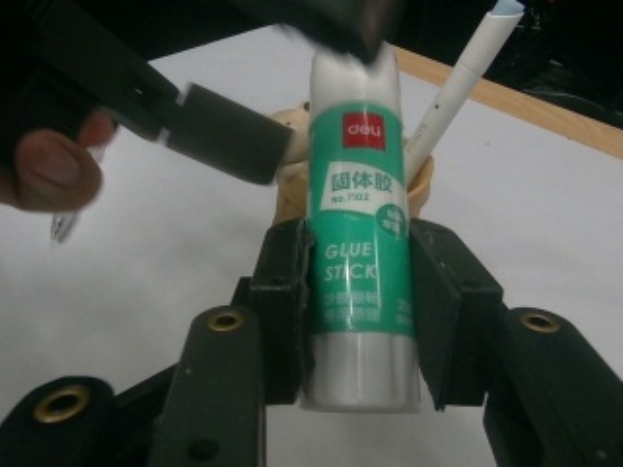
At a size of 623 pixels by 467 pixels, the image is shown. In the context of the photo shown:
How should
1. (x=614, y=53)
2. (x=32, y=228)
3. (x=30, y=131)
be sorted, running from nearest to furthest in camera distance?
(x=30, y=131), (x=32, y=228), (x=614, y=53)

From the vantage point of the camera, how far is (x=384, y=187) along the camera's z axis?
0.086 metres

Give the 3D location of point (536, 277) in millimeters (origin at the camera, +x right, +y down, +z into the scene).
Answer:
(137, 27, 256)

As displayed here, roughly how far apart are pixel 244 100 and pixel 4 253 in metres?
0.244

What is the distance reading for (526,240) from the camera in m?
0.279

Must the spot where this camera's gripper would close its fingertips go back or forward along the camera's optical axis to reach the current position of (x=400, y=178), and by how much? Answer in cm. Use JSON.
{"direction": "back", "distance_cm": 2.0}

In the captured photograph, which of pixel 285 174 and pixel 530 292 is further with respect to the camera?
pixel 530 292

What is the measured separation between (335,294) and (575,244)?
0.859 ft

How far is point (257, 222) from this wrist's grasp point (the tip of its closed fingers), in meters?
0.184

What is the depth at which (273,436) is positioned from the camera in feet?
0.620

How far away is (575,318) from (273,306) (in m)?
0.231

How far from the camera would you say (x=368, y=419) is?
0.638ft

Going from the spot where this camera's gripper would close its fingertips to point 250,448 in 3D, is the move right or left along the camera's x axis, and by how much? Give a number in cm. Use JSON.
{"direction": "left", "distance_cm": 1.6}

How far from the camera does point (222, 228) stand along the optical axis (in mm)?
285

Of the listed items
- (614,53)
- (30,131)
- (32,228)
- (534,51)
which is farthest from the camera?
(534,51)

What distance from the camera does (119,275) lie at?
256 mm

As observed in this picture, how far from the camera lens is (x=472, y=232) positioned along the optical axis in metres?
0.284

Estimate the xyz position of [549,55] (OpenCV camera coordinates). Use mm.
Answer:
(1063, -794, 1863)

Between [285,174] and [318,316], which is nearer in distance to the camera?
[318,316]

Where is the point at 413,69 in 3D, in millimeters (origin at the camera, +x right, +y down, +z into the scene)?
(126, -203, 518)

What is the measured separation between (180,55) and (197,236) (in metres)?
0.313

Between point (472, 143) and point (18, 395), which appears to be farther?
point (472, 143)

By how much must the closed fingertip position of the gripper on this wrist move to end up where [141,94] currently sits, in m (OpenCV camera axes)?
(-0.061, -0.048, 0.015)

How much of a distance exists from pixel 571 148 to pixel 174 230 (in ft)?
1.083

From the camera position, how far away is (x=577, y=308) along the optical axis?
239 millimetres

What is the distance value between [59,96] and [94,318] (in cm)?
15.4

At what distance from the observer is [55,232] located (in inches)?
11.07
